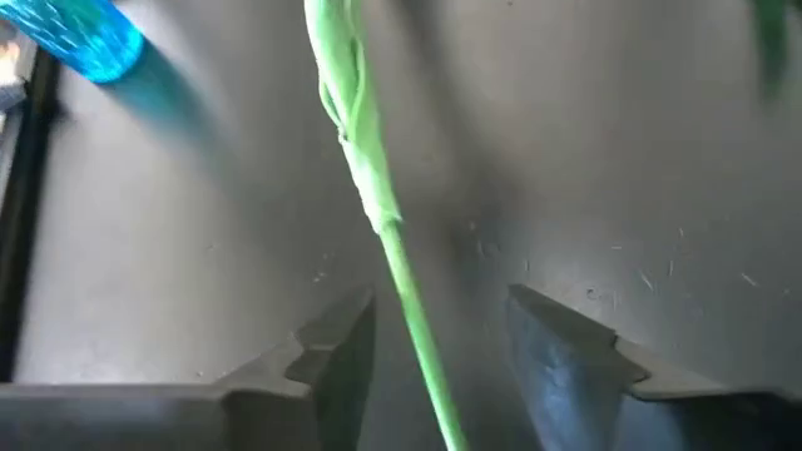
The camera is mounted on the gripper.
Query: The gripper needs to line up with the blue vase located at (79, 29); what side-to-side move does that take, in mm? A rough figure will do. Spell it out.
Result: Left two hundred fifty-five millimetres
Query: In gripper-forward terms, how far away is the blue vase located at (79, 29) from the tips, in mm? A rough figure will do. Spell it out.
Result: Two hundred thirty-seven millimetres
Query: For the blue vase located at (79, 29), give the up-or-down offset from the gripper's boresight in the wrist image. Measure in mm. A rough figure will do. Spell it out.
Result: Up ninety-four millimetres
